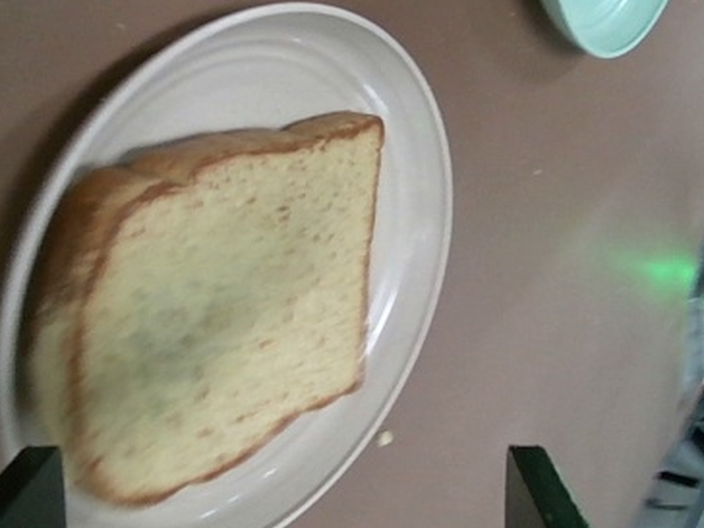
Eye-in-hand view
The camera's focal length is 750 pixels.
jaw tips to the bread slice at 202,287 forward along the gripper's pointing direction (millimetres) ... 84
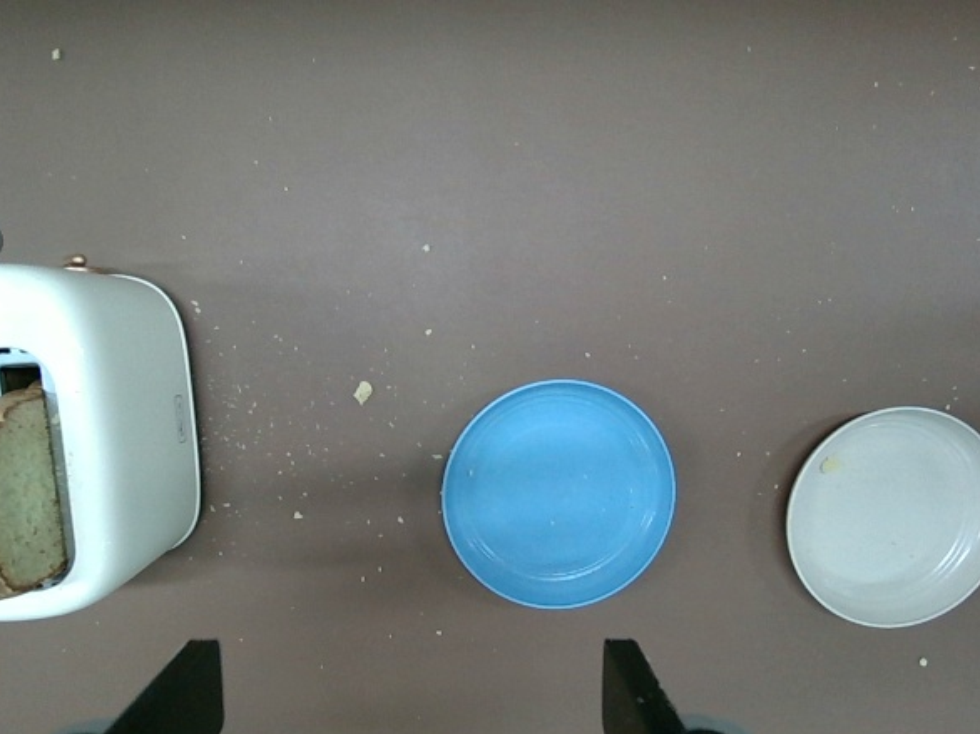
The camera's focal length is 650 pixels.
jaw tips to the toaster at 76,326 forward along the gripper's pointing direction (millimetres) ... 232
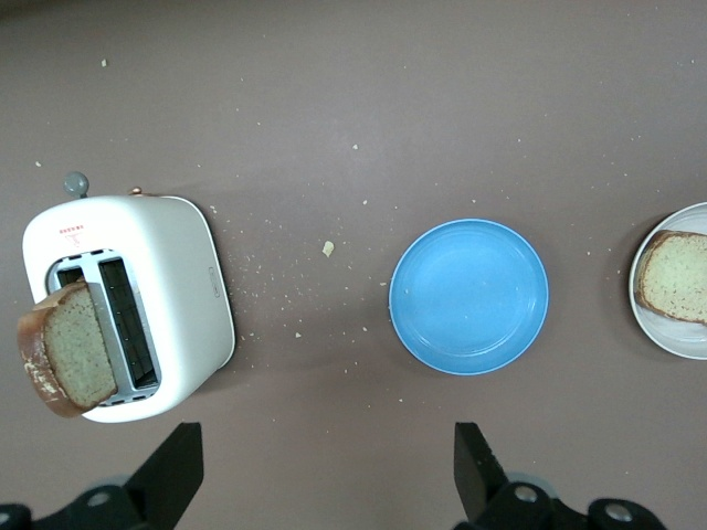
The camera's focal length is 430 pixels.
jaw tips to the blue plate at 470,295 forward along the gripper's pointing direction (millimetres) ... 387
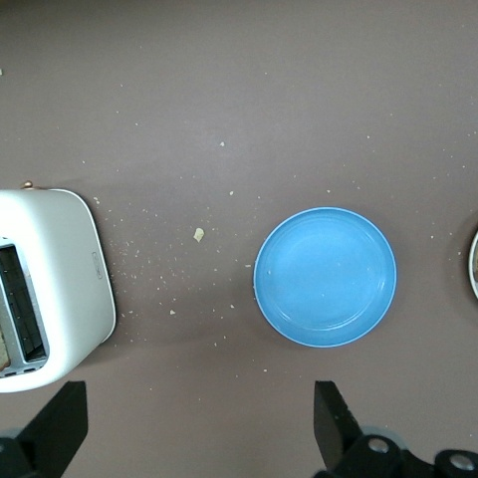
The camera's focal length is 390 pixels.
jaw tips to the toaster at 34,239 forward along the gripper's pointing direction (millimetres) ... 245
